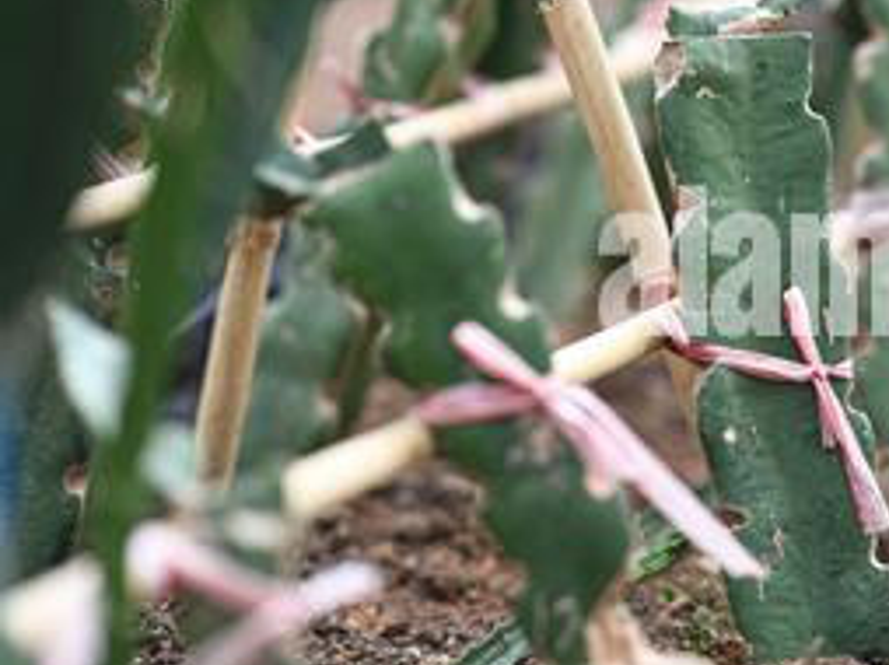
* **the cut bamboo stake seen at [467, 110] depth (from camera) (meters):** 1.8
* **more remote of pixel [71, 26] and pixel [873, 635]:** pixel [873, 635]
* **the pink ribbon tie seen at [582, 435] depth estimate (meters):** 1.4
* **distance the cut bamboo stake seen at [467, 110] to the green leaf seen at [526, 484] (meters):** 0.5
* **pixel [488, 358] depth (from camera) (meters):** 1.4
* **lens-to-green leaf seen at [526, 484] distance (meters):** 1.4
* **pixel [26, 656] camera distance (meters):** 1.3
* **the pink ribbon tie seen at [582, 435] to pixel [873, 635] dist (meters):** 0.2
